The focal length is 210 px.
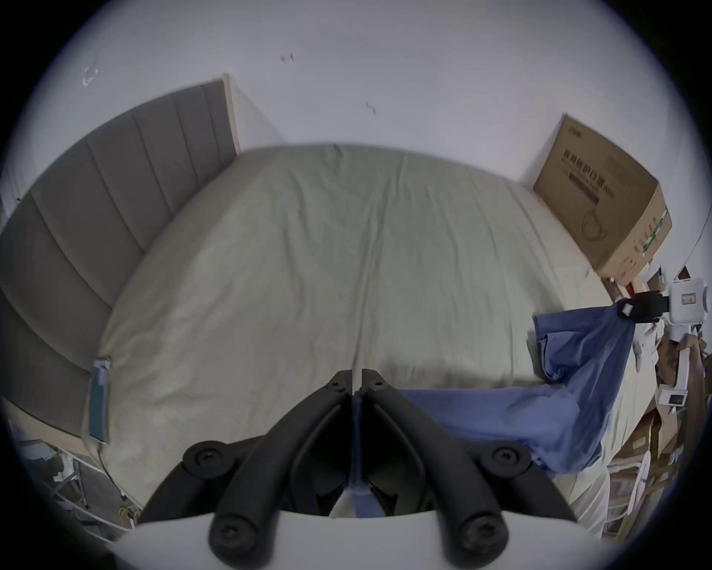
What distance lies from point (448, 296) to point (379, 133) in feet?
2.531

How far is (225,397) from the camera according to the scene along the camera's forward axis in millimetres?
214

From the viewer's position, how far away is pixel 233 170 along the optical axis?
605 millimetres

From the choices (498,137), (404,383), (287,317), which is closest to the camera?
(404,383)

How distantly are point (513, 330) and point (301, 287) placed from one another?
37.2 cm

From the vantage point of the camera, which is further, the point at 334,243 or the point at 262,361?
the point at 334,243

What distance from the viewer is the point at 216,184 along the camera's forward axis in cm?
54.1

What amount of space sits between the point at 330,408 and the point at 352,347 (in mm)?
199

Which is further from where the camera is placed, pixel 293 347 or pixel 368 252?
pixel 368 252

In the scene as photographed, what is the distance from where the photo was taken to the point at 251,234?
15.37 inches

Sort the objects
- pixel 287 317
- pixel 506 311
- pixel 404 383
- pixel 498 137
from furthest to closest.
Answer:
pixel 498 137 > pixel 506 311 > pixel 287 317 > pixel 404 383

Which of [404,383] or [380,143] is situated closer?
[404,383]

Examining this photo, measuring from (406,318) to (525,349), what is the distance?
0.231m

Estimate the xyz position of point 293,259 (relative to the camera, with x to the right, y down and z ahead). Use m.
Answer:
(-0.109, -0.046, 0.355)

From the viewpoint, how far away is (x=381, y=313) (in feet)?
1.001

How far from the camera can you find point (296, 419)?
66 millimetres

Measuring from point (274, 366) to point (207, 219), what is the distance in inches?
16.53

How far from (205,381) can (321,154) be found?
0.762 metres

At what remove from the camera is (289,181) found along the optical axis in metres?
0.529

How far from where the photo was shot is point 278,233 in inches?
15.46

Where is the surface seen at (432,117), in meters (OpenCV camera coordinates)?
(0.313, -0.694, 0.653)

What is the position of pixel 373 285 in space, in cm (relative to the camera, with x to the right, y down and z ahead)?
(2.7, -0.1, 33.4)

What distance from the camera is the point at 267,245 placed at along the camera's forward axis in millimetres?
373
